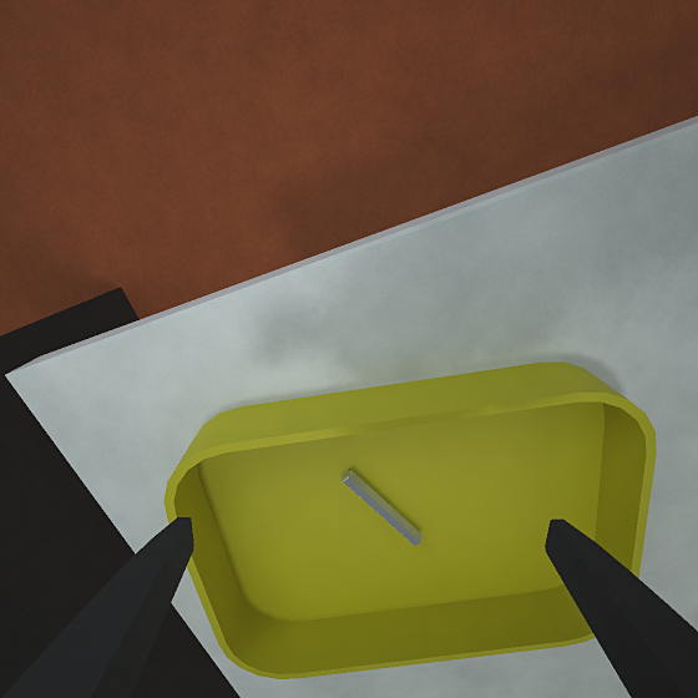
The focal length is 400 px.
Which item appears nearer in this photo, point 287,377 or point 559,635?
point 287,377

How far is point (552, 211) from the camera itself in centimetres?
18.1

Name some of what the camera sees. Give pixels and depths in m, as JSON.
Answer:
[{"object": "tray", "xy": [455, 482], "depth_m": 0.230}]

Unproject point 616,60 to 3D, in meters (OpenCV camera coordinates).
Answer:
(0.511, -0.552, 0.765)

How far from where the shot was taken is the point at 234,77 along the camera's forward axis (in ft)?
2.509

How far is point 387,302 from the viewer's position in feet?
0.639

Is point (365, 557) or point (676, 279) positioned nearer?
point (676, 279)

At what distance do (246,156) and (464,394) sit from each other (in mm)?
793

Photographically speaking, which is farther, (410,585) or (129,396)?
(410,585)

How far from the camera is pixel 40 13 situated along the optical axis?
0.724m

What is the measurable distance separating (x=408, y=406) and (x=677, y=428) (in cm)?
16.1

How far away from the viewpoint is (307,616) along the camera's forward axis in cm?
26.7

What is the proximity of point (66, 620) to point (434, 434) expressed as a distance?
626 millimetres

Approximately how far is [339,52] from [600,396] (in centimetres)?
82.7

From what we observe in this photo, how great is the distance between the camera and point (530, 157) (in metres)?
0.823

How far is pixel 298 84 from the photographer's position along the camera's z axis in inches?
30.32

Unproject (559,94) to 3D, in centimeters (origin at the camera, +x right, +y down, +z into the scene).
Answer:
(41.1, -49.9, 78.4)

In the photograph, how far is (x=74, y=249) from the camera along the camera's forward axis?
0.873 meters
